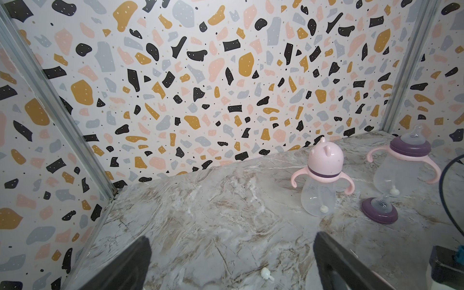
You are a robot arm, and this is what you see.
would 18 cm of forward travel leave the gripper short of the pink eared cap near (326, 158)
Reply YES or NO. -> YES
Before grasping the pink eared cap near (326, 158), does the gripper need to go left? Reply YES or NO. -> NO
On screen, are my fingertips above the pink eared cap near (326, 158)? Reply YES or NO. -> NO
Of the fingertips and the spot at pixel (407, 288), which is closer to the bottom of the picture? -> the spot at pixel (407, 288)
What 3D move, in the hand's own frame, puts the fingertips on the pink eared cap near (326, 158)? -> 20.2 cm right, then 7.8 cm down, then 23.1 cm forward
